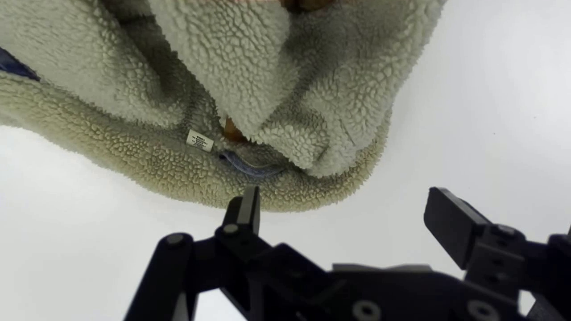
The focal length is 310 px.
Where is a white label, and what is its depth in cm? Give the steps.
Pixel: (199, 140)
Endpoints: (187, 136), (212, 146)
Size in pixels = sqrt((212 - 187)**2 + (146 - 136)**2) = 27 px
Physical size ~ 2.7 cm
Depth = focal length * physical size / size in pixels = 310 * 2.7 / 27 = 31.0 cm
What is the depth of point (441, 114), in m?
0.329
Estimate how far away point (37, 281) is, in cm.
37.7
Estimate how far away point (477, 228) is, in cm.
12.1
